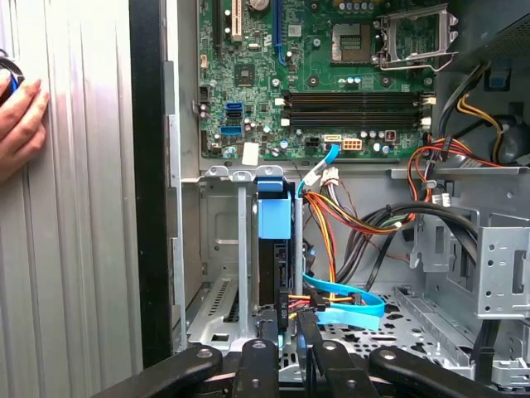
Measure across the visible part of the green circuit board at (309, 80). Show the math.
Real size ≈ 24.6 cm
Edges: (199, 80), (433, 80)
Size in pixels = 433 - 199 = 234 px
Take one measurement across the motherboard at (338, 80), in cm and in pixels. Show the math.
Real size ≈ 24.6 cm
Edges: (199, 80), (433, 80)
Size in pixels = 433 - 199 = 234 px
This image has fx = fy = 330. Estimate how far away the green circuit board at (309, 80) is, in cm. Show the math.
Depth = focal length * real size / size in pixels = 330 * 24.6 / 234 = 34.7 cm
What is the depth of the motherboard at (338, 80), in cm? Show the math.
Depth = focal length * real size / size in pixels = 330 * 24.6 / 234 = 34.7 cm
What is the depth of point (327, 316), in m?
0.194
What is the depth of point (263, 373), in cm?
9.3
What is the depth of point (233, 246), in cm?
37.9
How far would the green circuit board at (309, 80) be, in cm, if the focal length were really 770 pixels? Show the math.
Depth = focal length * real size / size in pixels = 770 * 24.6 / 234 = 80.9 cm
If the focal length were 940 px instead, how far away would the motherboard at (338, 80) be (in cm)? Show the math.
Depth = focal length * real size / size in pixels = 940 * 24.6 / 234 = 98.8 cm
